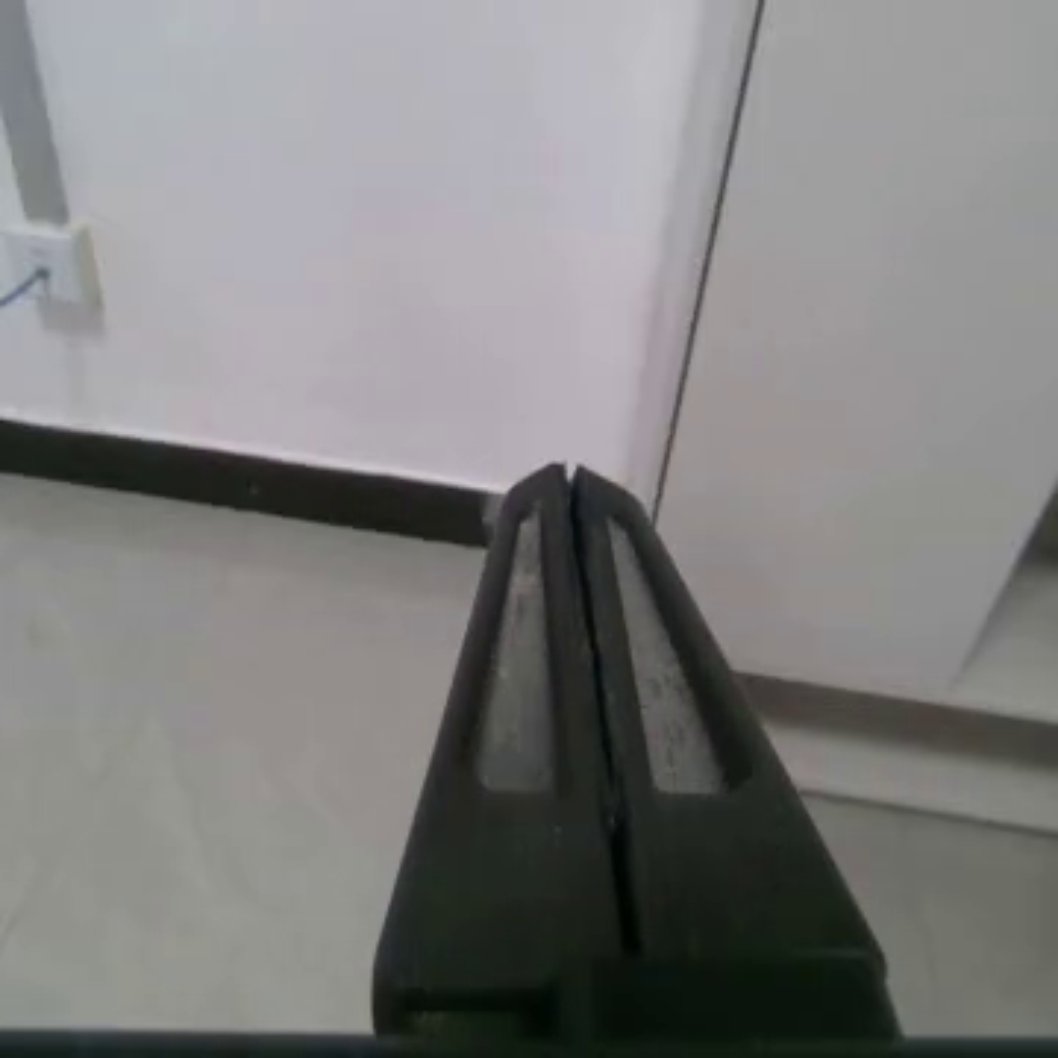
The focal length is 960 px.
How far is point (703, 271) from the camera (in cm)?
46.2
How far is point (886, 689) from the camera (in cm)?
61.7
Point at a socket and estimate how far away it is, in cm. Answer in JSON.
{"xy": [54, 248], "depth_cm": 73.2}
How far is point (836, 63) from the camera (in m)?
0.396
